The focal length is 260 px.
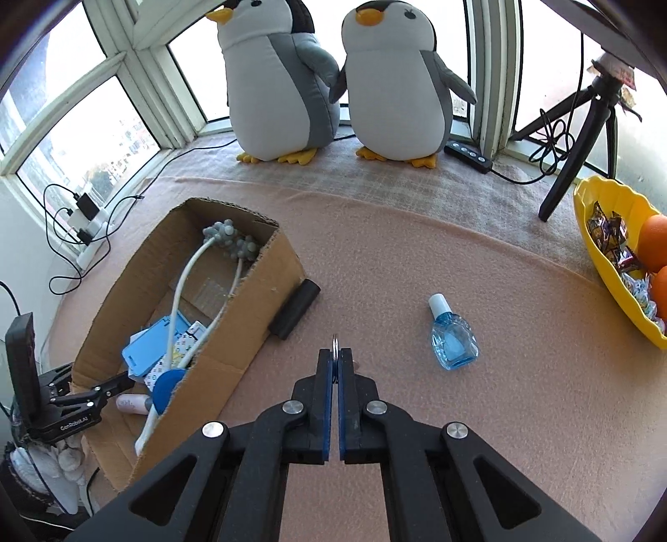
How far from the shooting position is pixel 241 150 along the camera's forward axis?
16.27 inches

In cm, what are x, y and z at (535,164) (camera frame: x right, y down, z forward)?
(27.4, -17.2, 24.0)

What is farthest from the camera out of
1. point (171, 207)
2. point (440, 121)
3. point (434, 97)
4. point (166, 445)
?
point (171, 207)

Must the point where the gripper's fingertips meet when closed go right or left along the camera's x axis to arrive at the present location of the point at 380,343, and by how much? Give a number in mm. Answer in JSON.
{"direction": "right", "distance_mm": 32}

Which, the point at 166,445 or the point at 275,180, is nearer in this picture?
the point at 166,445

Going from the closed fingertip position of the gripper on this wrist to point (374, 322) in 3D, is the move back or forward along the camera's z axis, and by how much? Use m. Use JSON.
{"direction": "forward", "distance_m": 0.065}

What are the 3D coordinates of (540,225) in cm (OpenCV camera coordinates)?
(21.8, -6.9, 20.4)

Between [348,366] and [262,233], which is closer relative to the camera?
[348,366]

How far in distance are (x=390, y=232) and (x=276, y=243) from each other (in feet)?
0.375

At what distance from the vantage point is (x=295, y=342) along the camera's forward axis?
0.200 metres

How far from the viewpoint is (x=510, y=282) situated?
183mm

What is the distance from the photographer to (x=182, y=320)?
0.721 ft

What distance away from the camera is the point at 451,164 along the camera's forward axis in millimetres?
274

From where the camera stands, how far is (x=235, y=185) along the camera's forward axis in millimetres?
341

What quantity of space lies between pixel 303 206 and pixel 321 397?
0.235 m

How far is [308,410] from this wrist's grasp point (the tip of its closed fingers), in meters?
0.052

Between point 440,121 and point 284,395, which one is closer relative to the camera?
point 284,395

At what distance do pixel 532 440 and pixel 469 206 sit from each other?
0.741 ft

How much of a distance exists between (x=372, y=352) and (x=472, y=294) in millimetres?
93

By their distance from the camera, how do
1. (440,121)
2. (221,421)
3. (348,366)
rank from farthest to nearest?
1. (440,121)
2. (221,421)
3. (348,366)

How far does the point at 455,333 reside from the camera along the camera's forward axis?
0.529 ft

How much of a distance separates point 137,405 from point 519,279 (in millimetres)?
361

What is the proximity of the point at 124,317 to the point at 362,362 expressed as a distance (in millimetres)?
260

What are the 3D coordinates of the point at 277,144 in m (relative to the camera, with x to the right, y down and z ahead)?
(-0.082, -0.207, 0.320)

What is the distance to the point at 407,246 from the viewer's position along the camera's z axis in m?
0.223

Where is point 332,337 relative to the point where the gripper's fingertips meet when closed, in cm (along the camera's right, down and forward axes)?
(-0.3, 0.0, 6.6)

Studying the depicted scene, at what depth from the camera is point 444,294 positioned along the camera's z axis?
0.193 metres
